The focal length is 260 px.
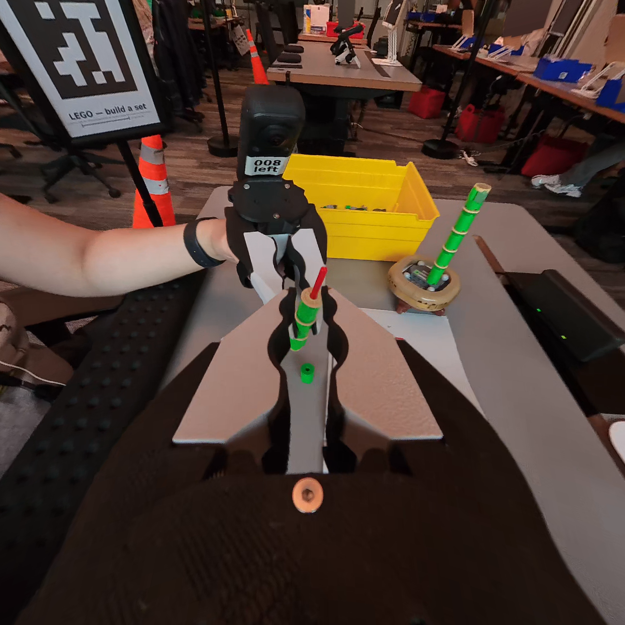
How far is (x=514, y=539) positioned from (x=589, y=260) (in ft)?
8.016

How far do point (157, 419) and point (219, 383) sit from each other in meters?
0.017

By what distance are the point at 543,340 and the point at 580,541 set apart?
0.251m

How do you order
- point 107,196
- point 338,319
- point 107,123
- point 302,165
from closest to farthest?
point 338,319 < point 302,165 < point 107,123 < point 107,196

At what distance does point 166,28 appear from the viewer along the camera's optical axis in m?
2.292

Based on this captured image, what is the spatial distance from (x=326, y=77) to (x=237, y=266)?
1.472m

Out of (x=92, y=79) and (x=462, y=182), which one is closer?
(x=92, y=79)

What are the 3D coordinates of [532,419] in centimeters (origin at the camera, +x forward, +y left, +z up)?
(30.3, -25.4, -12.4)

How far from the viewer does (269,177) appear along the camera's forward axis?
260 millimetres

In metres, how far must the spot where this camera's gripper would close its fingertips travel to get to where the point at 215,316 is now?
0.269

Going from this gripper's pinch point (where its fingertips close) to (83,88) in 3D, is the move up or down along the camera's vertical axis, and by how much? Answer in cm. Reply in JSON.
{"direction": "up", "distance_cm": 45.9}

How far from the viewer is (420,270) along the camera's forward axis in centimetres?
38.5

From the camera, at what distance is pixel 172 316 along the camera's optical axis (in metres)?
0.347

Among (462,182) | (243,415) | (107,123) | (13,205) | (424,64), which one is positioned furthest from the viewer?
(424,64)

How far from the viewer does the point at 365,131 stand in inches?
127.34

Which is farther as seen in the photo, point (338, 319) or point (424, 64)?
point (424, 64)

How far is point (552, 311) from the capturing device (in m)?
0.384

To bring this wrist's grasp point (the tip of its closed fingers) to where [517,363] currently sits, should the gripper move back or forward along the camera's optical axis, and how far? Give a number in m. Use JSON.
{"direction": "forward", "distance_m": 0.198}

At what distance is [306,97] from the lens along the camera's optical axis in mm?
1530

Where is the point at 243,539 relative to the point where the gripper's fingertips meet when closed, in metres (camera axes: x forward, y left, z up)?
(-0.109, 0.010, -0.052)

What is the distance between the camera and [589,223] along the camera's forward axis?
1742mm

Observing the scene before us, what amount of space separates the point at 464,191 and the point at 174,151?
2744mm

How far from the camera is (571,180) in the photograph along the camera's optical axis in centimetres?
215.8

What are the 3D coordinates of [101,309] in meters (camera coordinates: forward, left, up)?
(0.478, 0.384, 0.006)

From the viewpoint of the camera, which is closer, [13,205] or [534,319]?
[13,205]

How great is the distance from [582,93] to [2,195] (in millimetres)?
2735

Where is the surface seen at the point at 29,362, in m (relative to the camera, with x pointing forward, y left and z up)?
(0.328, 0.354, -0.063)
